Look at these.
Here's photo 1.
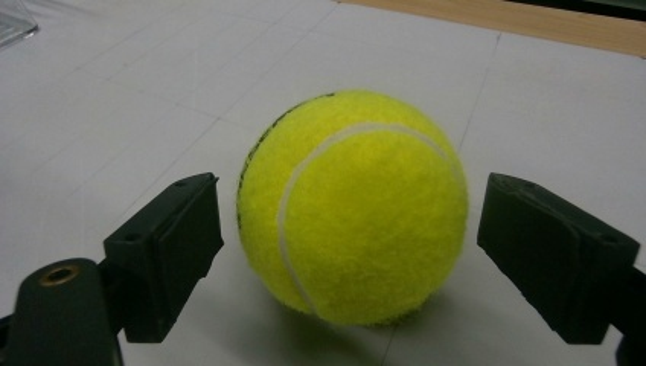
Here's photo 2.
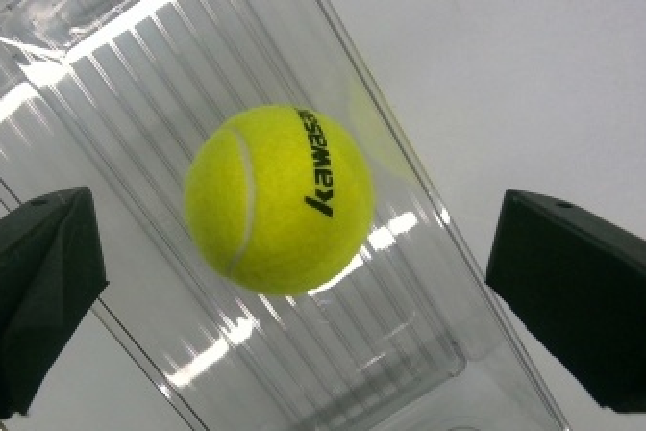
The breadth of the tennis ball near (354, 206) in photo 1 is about 0.06m.
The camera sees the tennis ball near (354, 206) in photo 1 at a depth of 0.07m.
